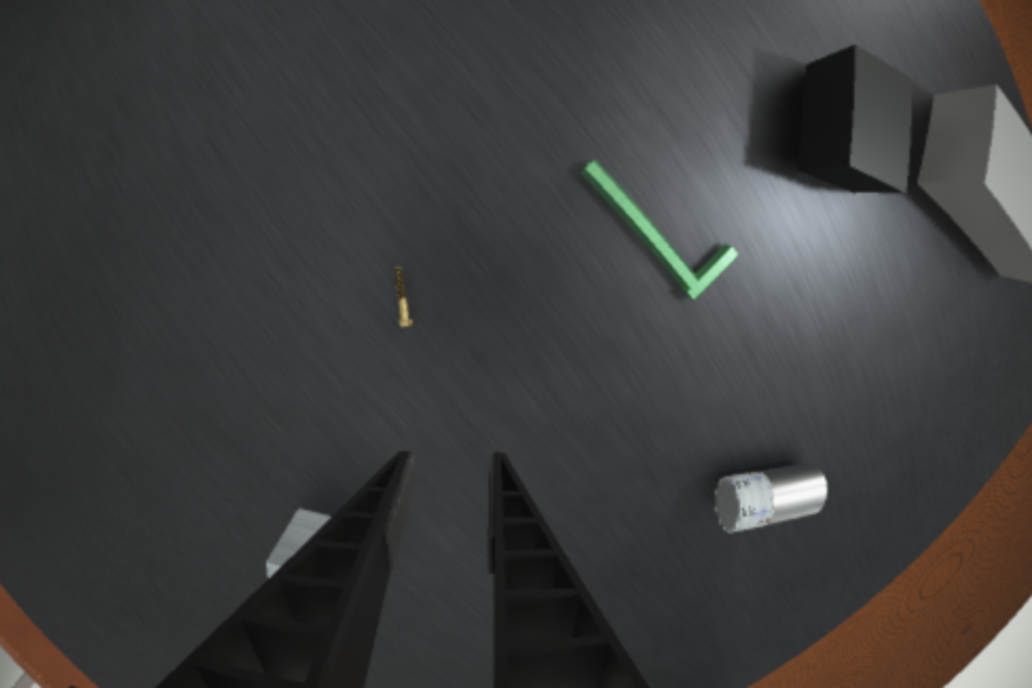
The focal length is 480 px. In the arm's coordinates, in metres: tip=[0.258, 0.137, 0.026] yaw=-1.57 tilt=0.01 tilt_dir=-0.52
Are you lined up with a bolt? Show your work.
Bolt: pixel (402, 299)
Where the gripper would land: (466, 375)
Gap right in the image ≈ -0.024 m
Gap up in the image ≈ 0.031 m
Image right, in the arm's axes = (cos(yaw), sin(yaw)) = (cos(-1.57), sin(-1.57)) = (0.001, -1.000)
Image up, in the arm's axes = (-sin(yaw), cos(yaw)) = (1.000, 0.001)
Move = gap right * image right + gap up * image up = -0.024 * (0.001, -1.000) + 0.031 * (1.000, 0.001) = (0.031, 0.024) m
Goal = tip + move = (0.258, 0.137) + (0.031, 0.024) = (0.289, 0.161) m
Length of the move = sqrt(0.031^2 + 0.024^2) = 0.039 m
Lined up (within 0.02 m)? 0.039 >= 0.02, so no
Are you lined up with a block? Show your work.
Block: pixel (857, 123)
Where the gripper would land: (466, 375)
Gap right in the image ≈ 0.144 m
Gap up in the image ≈ 0.108 m
Image right, in the arm's axes = (cos(yaw), sin(yaw)) = (cos(-1.57), sin(-1.57)) = (0.001, -1.000)
Image up, in the arm's axes = (-sin(yaw), cos(yaw)) = (1.000, 0.001)
Move = gap right * image right + gap up * image up = 0.144 * (0.001, -1.000) + 0.108 * (1.000, 0.001) = (0.108, -0.144) m
Goal = tip + move = (0.258, 0.137) + (0.108, -0.144) = (0.366, -0.007) m
Length of the move = sqrt(0.108^2 + (-0.144)^2) = 0.180 m
Lined up (within 0.02 m)? 0.180 >= 0.02, so no
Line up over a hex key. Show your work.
Hex key: pixel (656, 238)
Where the gripper would land: (466, 375)
Gap right in the image ≈ 0.070 m
Gap up in the image ≈ 0.056 m
Image right, in the arm's axes = (cos(yaw), sin(yaw)) = (cos(-1.57), sin(-1.57)) = (0.001, -1.000)
Image up, in the arm's axes = (-sin(yaw), cos(yaw)) = (1.000, 0.001)
Move = gap right * image right + gap up * image up = 0.070 * (0.001, -1.000) + 0.056 * (1.000, 0.001) = (0.056, -0.070) m
Goal = tip + move = (0.258, 0.137) + (0.056, -0.070) = (0.314, 0.067) m
Length of the move = sqrt(0.056^2 + (-0.070)^2) = 0.090 m
Lined up to begin with (within 0.02 m)? 0.090 >= 0.02, so no
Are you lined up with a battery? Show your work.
Battery: pixel (770, 496)
Where the gripper would land: (466, 375)
Gap right in the image ≈ 0.133 m
Gap up in the image ≈ -0.049 m
Image right, in the arm's axes = (cos(yaw), sin(yaw)) = (cos(-1.57), sin(-1.57)) = (0.001, -1.000)
Image up, in the arm's axes = (-sin(yaw), cos(yaw)) = (1.000, 0.001)
Move = gap right * image right + gap up * image up = 0.133 * (0.001, -1.000) + (-0.049) * (1.000, 0.001) = (-0.049, -0.133) m
Goal = tip + move = (0.258, 0.137) + (-0.049, -0.133) = (0.209, 0.004) m
Length of the move = sqrt((-0.049)^2 + (-0.133)^2) = 0.142 m
Lined up (within 0.02 m)? 0.142 >= 0.02, so no
